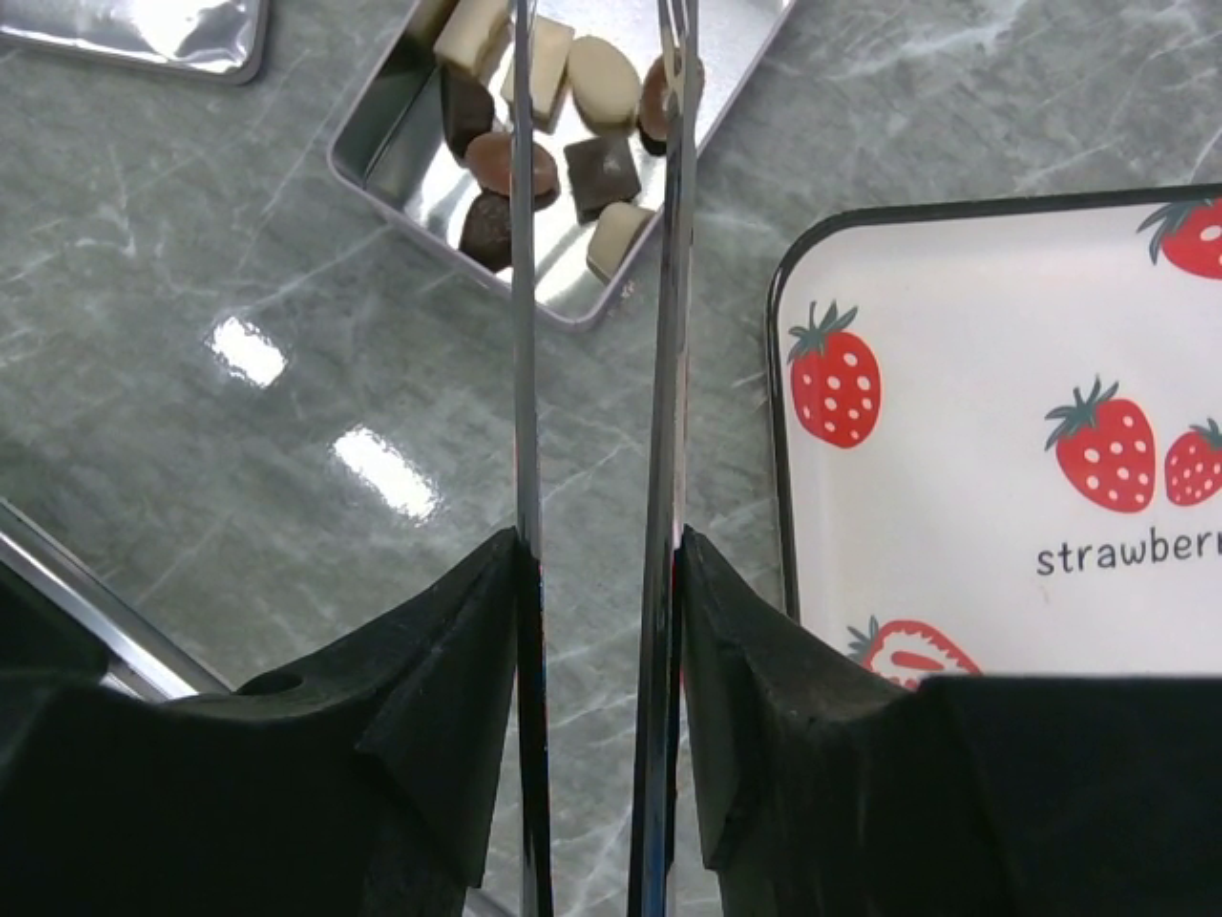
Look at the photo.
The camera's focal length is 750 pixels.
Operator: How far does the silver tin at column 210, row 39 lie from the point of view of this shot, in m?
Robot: 0.307 metres
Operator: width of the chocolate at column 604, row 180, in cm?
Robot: 2.7 centimetres
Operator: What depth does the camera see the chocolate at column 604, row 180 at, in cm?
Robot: 30.2 centimetres
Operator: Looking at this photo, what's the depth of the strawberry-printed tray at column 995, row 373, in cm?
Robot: 33.7 centimetres
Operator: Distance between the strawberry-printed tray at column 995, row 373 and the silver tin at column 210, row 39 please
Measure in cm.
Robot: 36.6 centimetres
